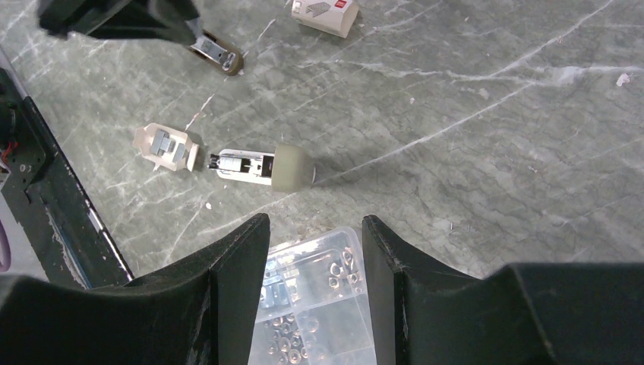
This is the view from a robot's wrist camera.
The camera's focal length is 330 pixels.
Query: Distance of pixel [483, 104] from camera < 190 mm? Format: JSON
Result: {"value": false}
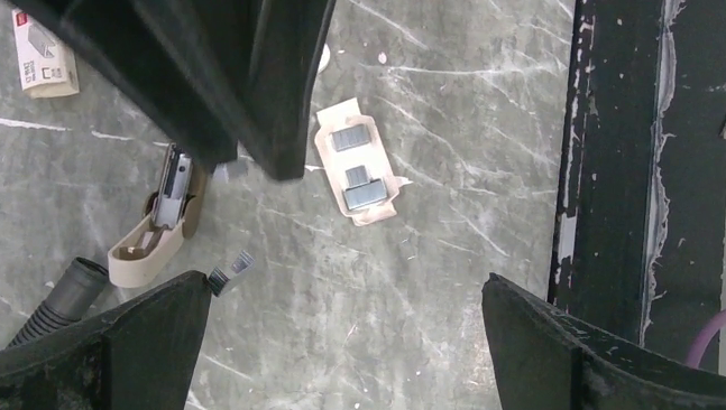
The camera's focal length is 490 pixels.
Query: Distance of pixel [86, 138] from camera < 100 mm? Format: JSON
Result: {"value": false}
